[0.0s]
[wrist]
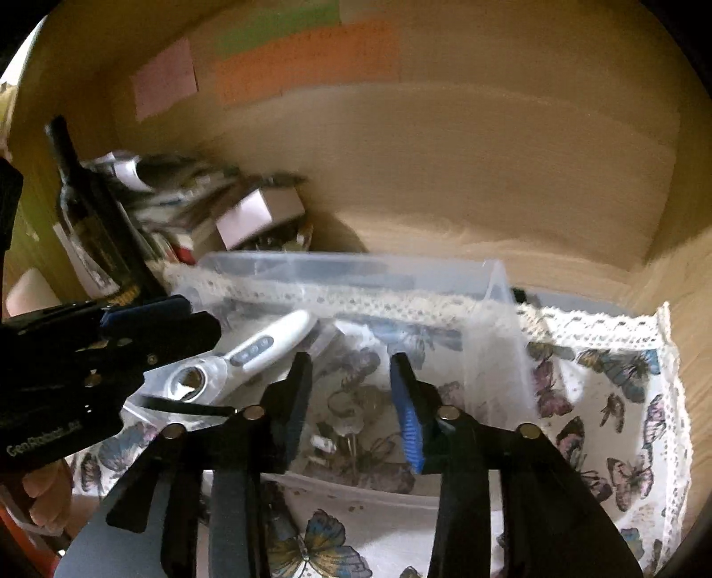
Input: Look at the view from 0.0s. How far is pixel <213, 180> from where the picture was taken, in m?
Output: 0.262 m
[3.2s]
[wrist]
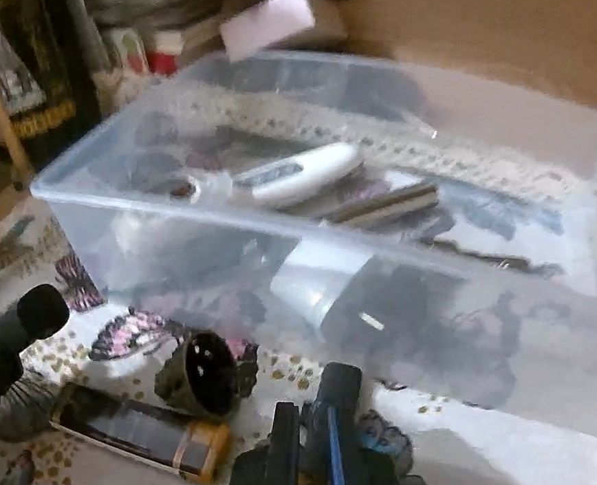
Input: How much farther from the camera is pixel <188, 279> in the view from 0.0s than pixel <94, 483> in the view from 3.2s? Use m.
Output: 0.151 m
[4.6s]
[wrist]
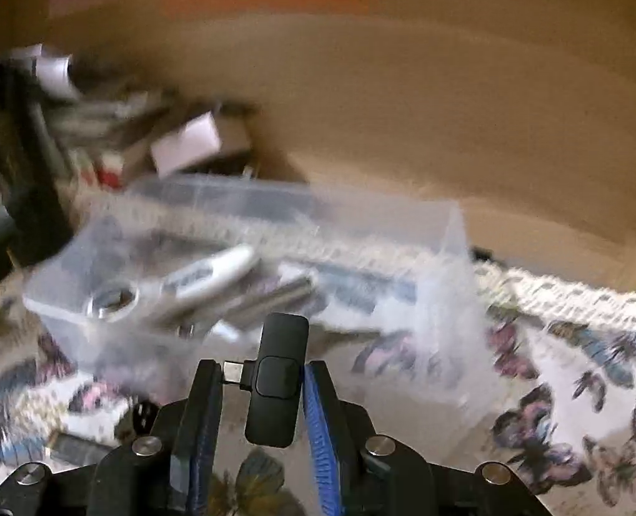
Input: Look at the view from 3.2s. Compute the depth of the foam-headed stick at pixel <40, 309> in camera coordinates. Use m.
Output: 0.133 m
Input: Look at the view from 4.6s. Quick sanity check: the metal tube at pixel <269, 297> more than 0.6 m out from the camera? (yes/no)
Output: No
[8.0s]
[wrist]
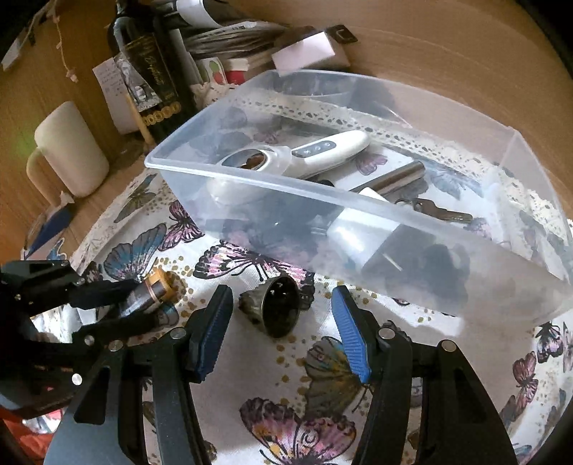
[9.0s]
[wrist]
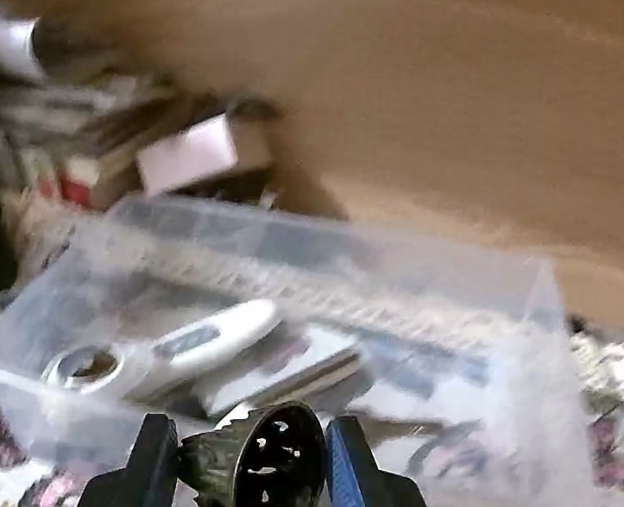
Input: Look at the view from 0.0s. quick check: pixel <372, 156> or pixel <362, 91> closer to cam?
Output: Pixel <362, 91>
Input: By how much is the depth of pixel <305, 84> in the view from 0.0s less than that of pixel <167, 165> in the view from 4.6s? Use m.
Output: 0.124 m
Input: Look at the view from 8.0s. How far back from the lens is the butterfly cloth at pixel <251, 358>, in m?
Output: 0.108 m
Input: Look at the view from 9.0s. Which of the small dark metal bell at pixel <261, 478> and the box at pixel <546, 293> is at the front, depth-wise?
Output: The small dark metal bell
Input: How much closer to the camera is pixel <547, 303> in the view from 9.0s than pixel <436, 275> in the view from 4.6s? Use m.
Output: 0.043 m
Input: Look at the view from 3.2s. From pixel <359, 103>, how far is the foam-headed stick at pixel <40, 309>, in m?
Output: 0.211 m
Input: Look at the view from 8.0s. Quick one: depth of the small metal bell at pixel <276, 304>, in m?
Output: 0.119 m
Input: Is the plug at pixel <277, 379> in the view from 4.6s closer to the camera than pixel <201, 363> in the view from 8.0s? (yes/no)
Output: No
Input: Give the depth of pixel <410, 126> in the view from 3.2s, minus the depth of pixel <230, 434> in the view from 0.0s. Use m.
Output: 0.196 m
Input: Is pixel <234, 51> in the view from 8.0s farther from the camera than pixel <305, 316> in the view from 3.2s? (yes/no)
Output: Yes
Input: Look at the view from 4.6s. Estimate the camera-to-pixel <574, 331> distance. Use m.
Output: 0.272 m
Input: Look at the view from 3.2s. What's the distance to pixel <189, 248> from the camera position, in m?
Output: 0.139 m
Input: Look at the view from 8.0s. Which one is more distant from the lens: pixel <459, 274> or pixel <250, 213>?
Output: Pixel <250, 213>
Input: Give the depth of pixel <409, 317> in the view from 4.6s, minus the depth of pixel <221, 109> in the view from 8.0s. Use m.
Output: 0.146 m
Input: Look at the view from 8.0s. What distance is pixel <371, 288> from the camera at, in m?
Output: 0.116 m
